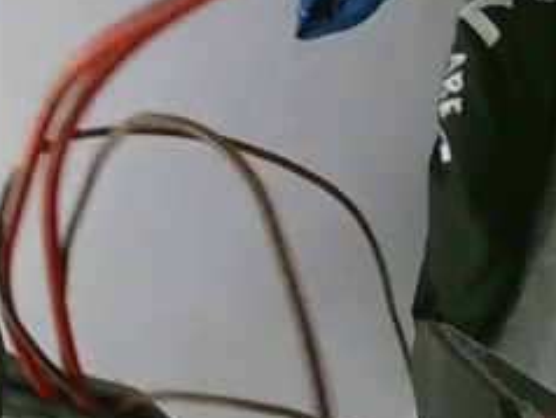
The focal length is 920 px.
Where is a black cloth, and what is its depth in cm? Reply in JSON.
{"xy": [510, 71], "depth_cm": 54.9}
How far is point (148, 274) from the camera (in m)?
0.76
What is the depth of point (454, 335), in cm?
13.0
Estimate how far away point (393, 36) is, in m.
0.71
